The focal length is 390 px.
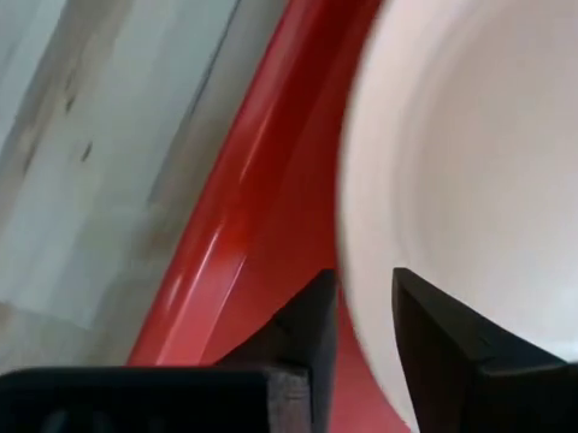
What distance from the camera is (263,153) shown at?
0.13 metres

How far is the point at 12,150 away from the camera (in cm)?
13.5

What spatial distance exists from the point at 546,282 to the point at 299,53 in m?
0.14

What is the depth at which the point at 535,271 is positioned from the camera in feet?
0.52

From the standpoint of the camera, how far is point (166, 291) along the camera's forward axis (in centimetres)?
12.9

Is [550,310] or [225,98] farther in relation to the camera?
[550,310]

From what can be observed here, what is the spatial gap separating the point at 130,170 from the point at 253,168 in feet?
0.14

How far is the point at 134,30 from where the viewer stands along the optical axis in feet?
0.44

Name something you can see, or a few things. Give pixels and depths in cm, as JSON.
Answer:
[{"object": "plate", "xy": [517, 181], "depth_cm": 15.2}]

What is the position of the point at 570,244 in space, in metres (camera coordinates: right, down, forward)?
(0.126, 0.013, 0.161)

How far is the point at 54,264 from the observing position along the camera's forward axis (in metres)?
0.14

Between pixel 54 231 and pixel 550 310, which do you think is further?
pixel 550 310

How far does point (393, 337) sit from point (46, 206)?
124 mm

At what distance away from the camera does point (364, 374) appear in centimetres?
16.1

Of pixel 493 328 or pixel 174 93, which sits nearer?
pixel 493 328

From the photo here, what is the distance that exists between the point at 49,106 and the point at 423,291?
12.9 centimetres

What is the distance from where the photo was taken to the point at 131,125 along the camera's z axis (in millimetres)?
138

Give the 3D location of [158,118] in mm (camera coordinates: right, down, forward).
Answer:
(-44, -34, 139)
